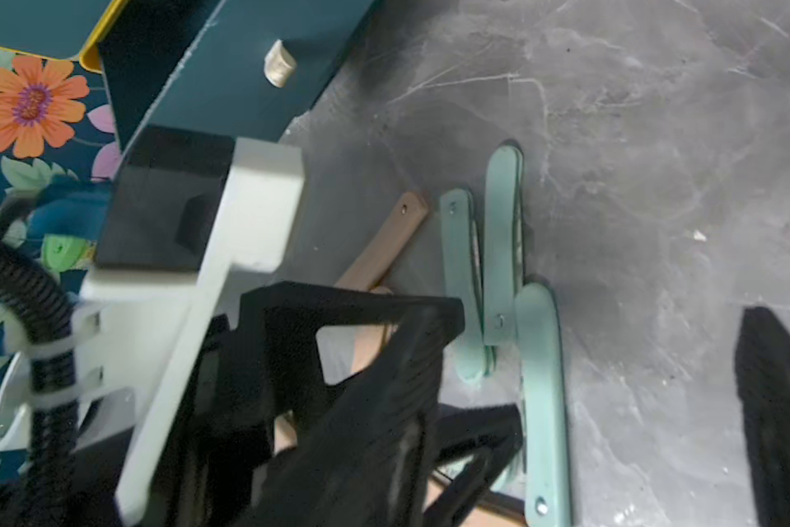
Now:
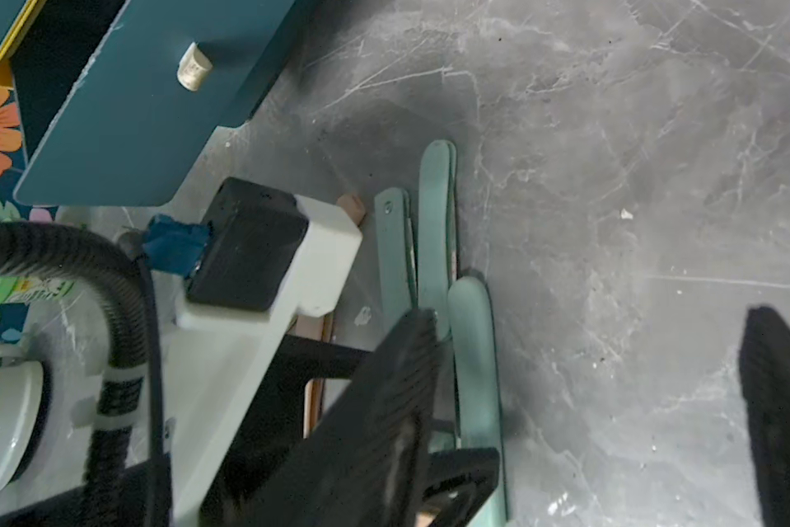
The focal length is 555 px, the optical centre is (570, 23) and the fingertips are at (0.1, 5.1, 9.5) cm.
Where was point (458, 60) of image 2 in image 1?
[525, 67]
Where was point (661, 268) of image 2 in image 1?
[735, 292]
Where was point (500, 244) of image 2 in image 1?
[567, 254]
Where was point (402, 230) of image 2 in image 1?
[467, 232]
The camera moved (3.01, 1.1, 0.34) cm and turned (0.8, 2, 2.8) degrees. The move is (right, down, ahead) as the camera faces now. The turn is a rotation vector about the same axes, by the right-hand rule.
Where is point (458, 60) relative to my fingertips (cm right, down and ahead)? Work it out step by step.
Same point in image 1: (525, 67)
Lens distortion: small
With the camera's turn undone = (525, 67) rotated by (-0.8, -2, -2.8) degrees = (508, 78)
Disparity in x = 508 - 458 = 50 px
Pixels from centre = 508 - 570 = -62 px
Depth = (focal length * move right - pixels from centre * move ahead) / disparity = (555 * 3.01 - (-62) * 0.34) / 50 = (1670.55 - (-21.08)) / 50 = 1691.63 / 50 = 33.8 cm
Right of the camera ~ -6.9 cm
Down from the camera ~ 2.1 cm
From the fingertips = (right, down, depth) - fingertips = (-6.9, 2.1, 33.8) - (0.1, 5.1, 9.5) = (-7.0, -3.0, 24.3) cm
If I closed now, would that point be between the fingertips? no
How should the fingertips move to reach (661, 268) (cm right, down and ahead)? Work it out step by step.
Same point in image 1: (735, 292)
Lens distortion: small
With the camera's turn undone = (735, 292) rotated by (-0.8, -2, -2.8) degrees = (728, 291)
Disparity in x = 728 - 661 = 67 px
Pixels from centre = 728 - 570 = 158 px
Depth = (focal length * move right - pixels from centre * move ahead) / disparity = (555 * 3.01 - 158 * 0.34) / 67 = (1670.55 - 53.72) / 67 = 1616.83 / 67 = 24.1 cm
Right of the camera ~ 4.0 cm
Down from the camera ~ 10.0 cm
From the fingertips = (right, down, depth) - fingertips = (4.0, 10.0, 24.1) - (0.1, 5.1, 9.5) = (3.9, 4.9, 14.6) cm
If I closed now, would that point be between the fingertips? no
